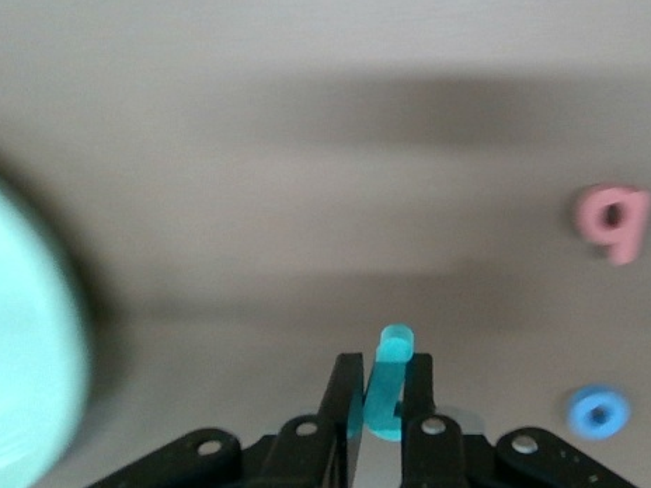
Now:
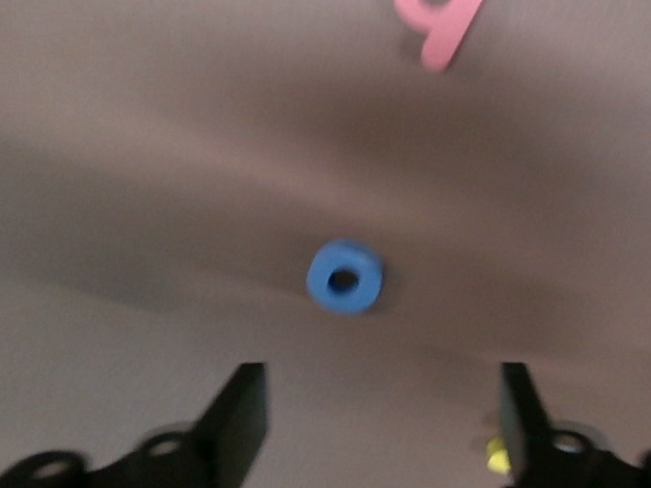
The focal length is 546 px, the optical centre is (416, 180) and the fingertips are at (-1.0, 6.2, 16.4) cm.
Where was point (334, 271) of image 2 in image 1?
[591, 409]
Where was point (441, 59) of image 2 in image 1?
[628, 260]
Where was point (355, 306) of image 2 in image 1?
[616, 430]
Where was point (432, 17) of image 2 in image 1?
[615, 235]
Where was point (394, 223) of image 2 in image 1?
[626, 365]
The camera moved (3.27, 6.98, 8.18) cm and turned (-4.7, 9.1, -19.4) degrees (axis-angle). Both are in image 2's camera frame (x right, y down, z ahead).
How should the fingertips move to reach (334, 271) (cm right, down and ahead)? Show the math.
Same point in image 1: (591, 409)
Lens distortion: small
Without the rotation = (591, 409) rotated by (4.7, -9.1, 19.4) degrees = (424, 382)
Parallax in y = 382 - 271 = 111 px
Pixels from centre = 382 - 180 = 202 px
Depth = (focal length · move down - pixels from centre · move ahead) / parallax = (546 · 6.98 - 202 · 8.18) / 111 = (3811.08 - 1652.36) / 111 = 2158.72 / 111 = 19.4 cm
Right of the camera = (x - centre x) · depth / focal length = (334 - 416) · 19.4 / 546 = -2.9 cm
Down from the camera = (y - centre y) · depth / focal length = (271 - 180) · 19.4 / 546 = 3.2 cm
Offset = (right, down, depth) - fingertips = (-2.9, 3.2, 19.4) - (-1.0, 6.2, 16.4) = (-1.9, -3.0, 3.0) cm
Between the fingers? no
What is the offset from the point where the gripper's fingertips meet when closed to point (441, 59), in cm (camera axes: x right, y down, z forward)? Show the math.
Same point in image 1: (628, 260)
Lens distortion: small
Without the rotation = (628, 260) rotated by (4.7, -9.1, 19.4) degrees = (504, 261)
Parallax in y = 261 - 59 = 202 px
Pixels from centre = 261 - 180 = 81 px
Depth = (focal length · move down - pixels from centre · move ahead) / parallax = (546 · 6.98 - 81 · 8.18) / 202 = (3811.08 - 662.58) / 202 = 3148.5 / 202 = 15.6 cm
Right of the camera = (x - centre x) · depth / focal length = (441 - 416) · 15.6 / 546 = 0.7 cm
Down from the camera = (y - centre y) · depth / focal length = (59 - 180) · 15.6 / 546 = -3.5 cm
Offset = (right, down, depth) - fingertips = (0.7, -3.5, 15.6) - (-1.0, 6.2, 16.4) = (1.7, -9.7, -0.8) cm
Between the fingers? no
